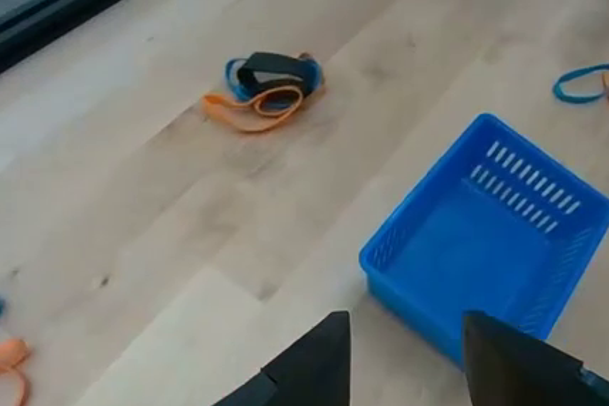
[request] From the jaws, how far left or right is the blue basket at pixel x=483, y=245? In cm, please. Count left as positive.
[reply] -7.9
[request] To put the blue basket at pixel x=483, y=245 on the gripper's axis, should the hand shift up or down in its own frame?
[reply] down
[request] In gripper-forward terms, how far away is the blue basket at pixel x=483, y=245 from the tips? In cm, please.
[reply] 23.0
